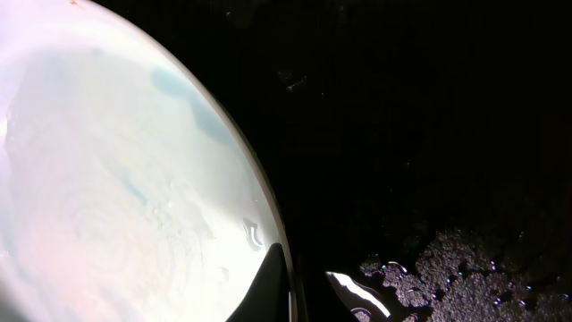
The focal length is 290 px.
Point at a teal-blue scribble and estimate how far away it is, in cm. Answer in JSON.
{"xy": [172, 84], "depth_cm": 10.0}
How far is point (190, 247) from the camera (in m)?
0.12
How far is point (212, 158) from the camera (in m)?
0.10
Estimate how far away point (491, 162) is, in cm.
7.9
